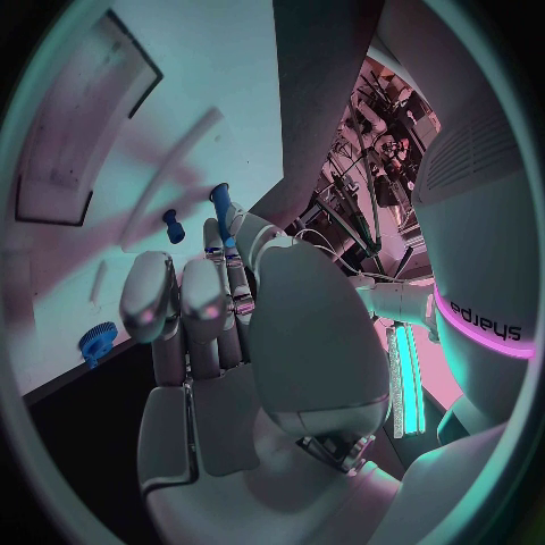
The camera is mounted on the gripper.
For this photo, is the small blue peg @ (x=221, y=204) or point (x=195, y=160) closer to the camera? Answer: Point (x=195, y=160)
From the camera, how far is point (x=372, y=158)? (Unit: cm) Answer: Roughly 191.3 centimeters
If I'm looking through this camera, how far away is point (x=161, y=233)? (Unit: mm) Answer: Roughly 117 millimeters
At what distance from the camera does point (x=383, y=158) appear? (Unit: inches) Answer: Roughly 71.3 inches
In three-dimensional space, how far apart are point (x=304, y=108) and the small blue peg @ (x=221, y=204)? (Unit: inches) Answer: Roughly 4.8 inches
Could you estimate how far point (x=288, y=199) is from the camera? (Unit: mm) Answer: Roughly 365 millimeters
